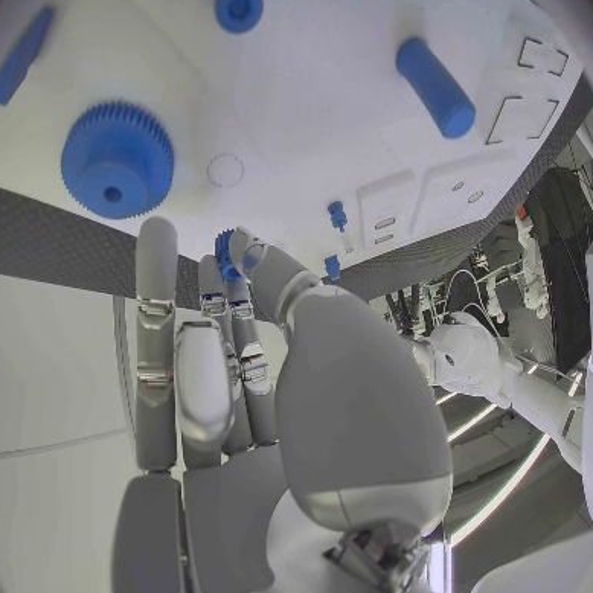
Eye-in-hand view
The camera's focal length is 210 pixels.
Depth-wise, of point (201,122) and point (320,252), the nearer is point (201,122).
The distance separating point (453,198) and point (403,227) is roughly 6.9 cm.
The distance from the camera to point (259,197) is 14.9 cm.
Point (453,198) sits 18.9 cm from the camera.
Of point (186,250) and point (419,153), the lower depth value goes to point (419,153).
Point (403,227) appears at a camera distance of 23.7 cm.
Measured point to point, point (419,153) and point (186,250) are 21.6 cm apart.
